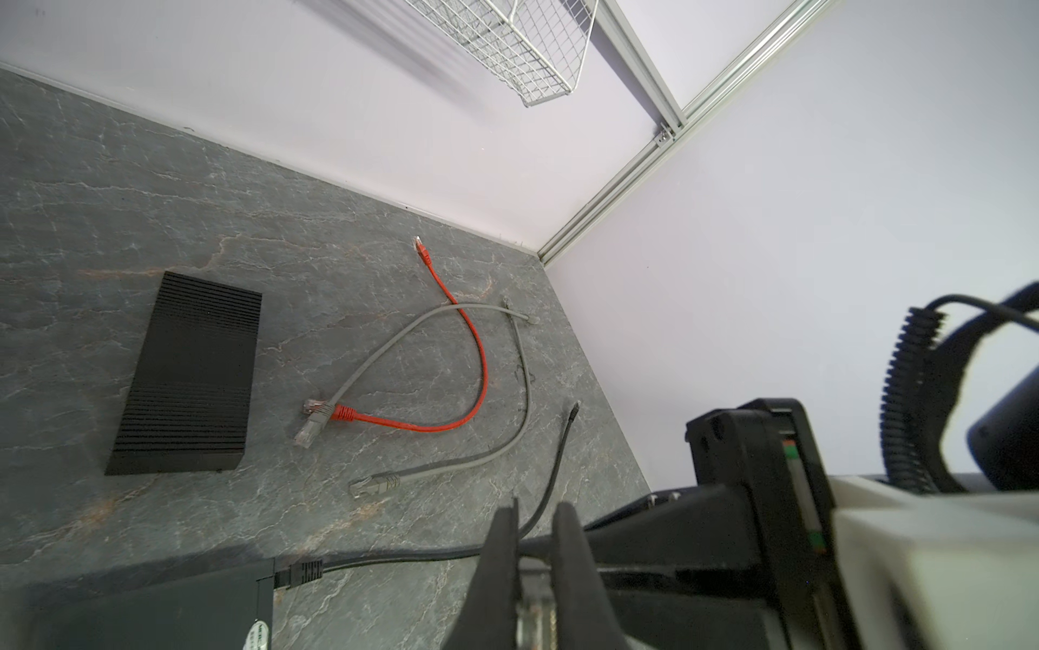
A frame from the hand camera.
> From the image, estimate how long the ribbed black box really is. (Unit: cm)
13.9
> How far away from the viewer does the ribbed black box sit, in cm?
25.0
